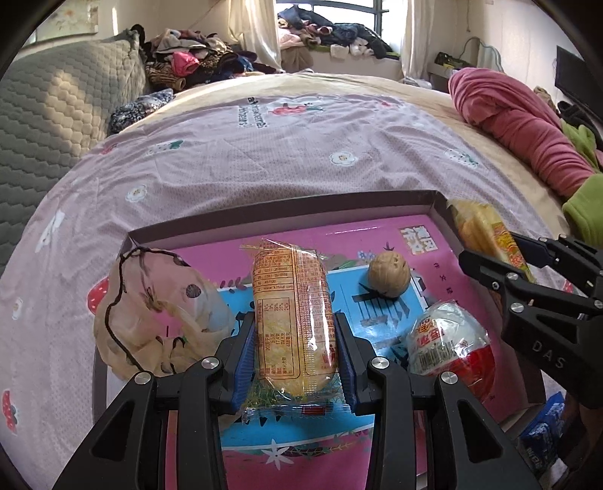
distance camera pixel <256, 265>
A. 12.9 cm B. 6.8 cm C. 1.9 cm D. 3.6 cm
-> A
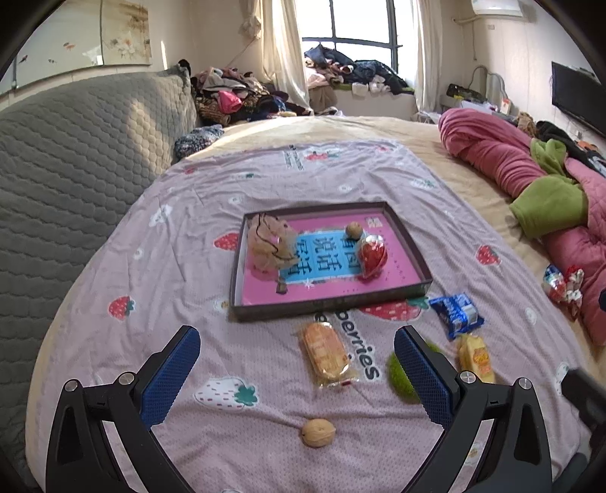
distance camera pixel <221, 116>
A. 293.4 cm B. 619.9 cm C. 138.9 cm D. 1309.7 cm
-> C
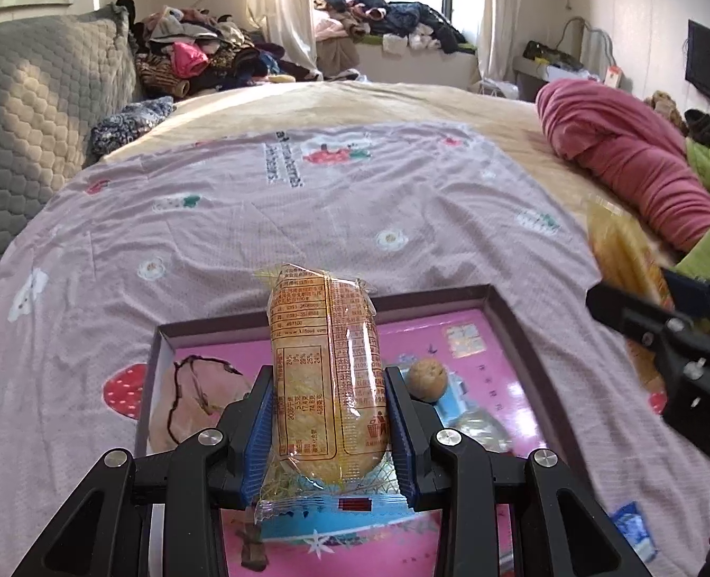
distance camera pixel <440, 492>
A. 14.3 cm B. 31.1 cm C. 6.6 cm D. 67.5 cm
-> C
